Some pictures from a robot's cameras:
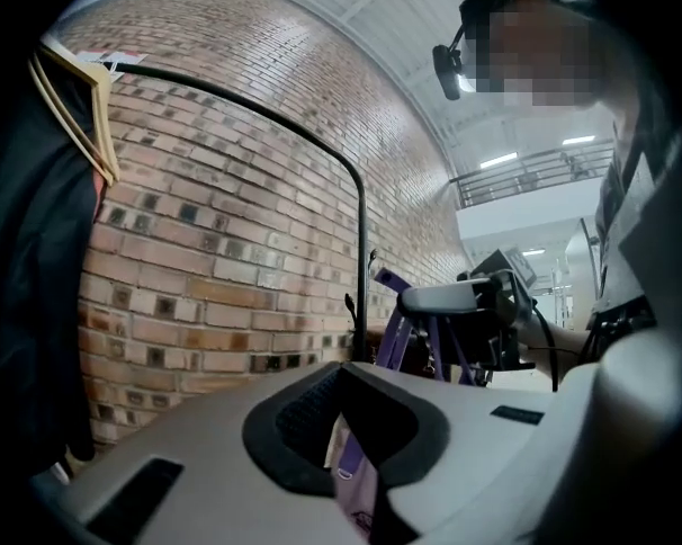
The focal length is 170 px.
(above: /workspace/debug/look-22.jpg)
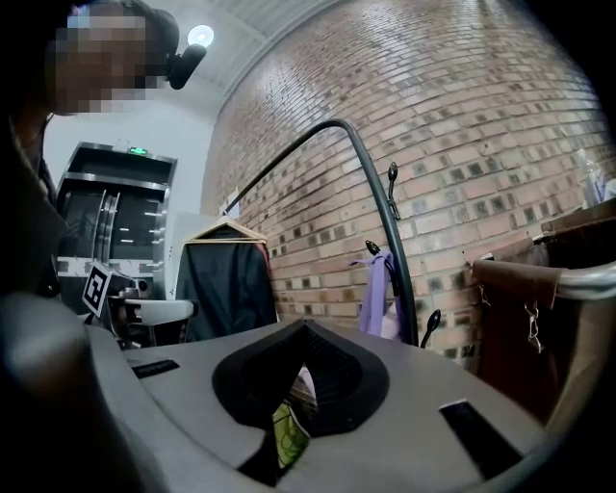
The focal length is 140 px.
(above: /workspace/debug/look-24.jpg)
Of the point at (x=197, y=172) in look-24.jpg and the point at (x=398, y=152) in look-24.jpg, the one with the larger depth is the point at (x=197, y=172) in look-24.jpg.
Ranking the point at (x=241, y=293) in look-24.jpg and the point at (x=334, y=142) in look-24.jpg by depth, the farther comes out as the point at (x=241, y=293) in look-24.jpg.
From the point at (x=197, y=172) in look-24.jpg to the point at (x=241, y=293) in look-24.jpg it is 280 centimeters.
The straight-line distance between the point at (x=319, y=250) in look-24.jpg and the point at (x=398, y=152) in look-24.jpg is 50 centimeters.
